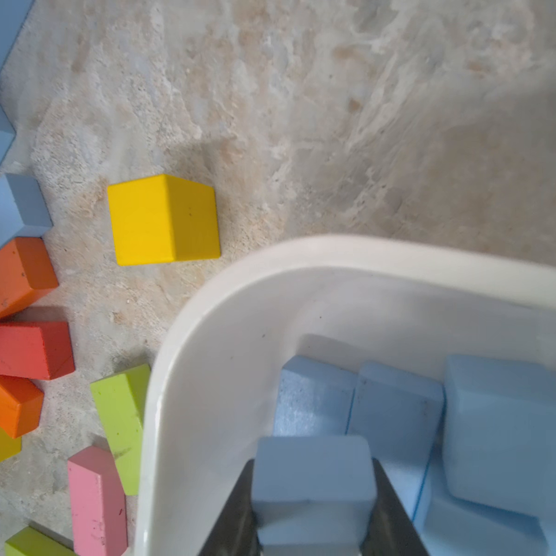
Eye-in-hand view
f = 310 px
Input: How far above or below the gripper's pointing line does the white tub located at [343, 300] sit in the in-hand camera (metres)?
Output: 0.032 up
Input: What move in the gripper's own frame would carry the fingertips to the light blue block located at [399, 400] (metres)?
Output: 0.029 right, 0.011 up, 0.017 forward
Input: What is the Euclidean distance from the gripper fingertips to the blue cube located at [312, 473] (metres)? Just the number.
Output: 0.027
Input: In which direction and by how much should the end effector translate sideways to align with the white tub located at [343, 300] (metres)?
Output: 0.012 right
